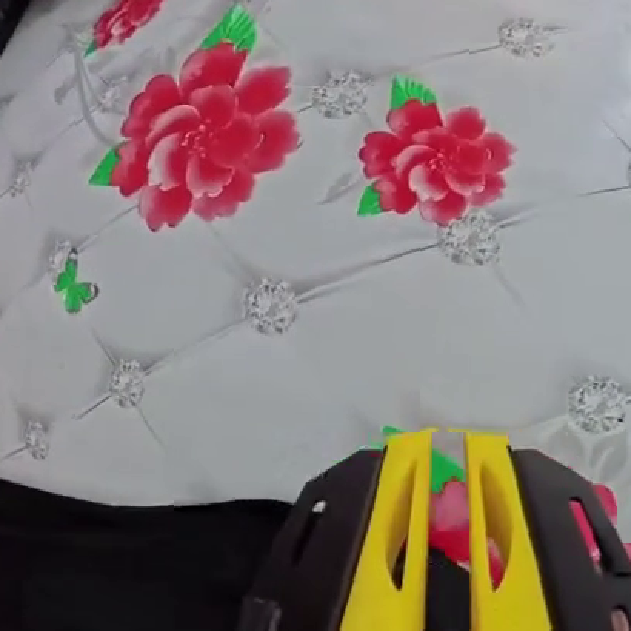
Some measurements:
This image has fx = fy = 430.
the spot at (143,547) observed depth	0.349 metres
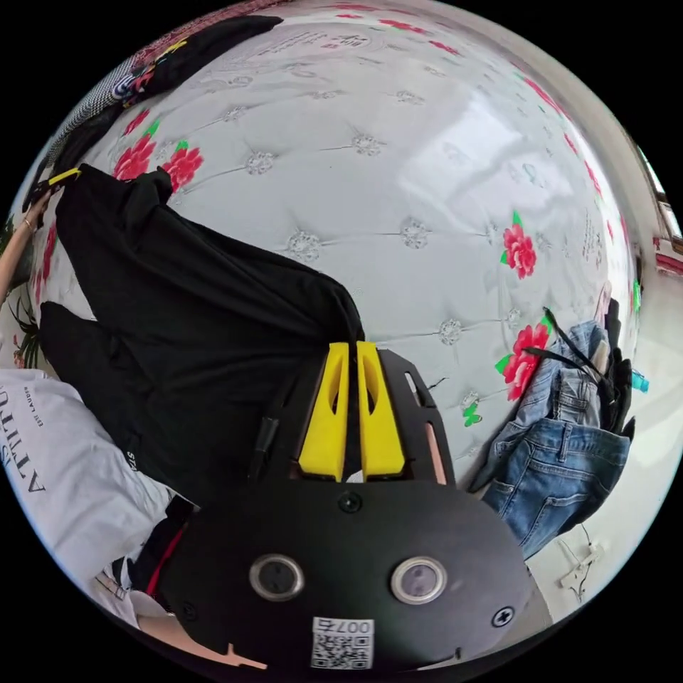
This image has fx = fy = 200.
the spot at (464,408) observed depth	0.329 metres
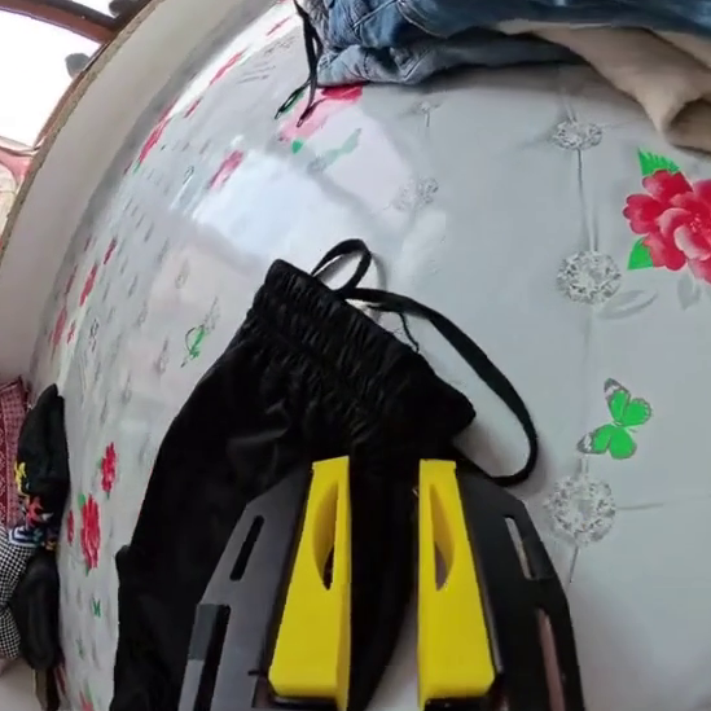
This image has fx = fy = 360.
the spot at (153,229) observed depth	0.846 metres
